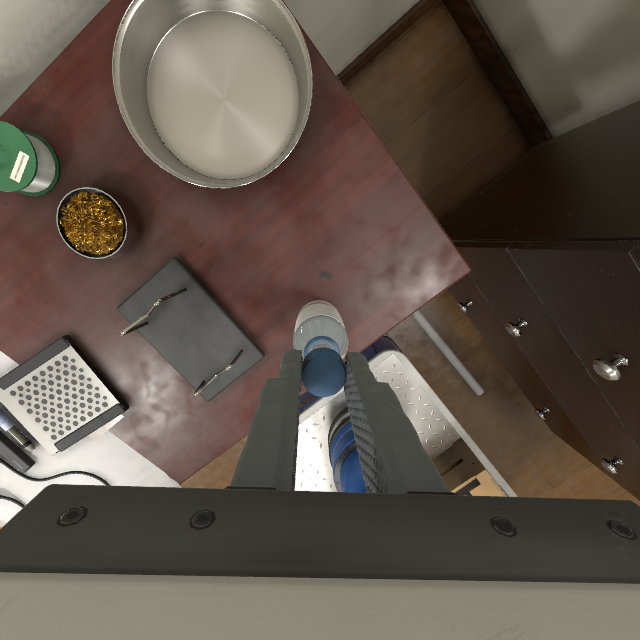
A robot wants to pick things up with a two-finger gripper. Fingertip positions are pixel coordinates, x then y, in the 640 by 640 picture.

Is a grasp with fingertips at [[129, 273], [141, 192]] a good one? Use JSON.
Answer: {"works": false, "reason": "slips"}

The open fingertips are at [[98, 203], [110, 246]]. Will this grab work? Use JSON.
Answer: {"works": false, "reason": "too_narrow"}

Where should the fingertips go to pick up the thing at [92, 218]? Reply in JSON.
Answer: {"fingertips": [[100, 176], [106, 270]]}

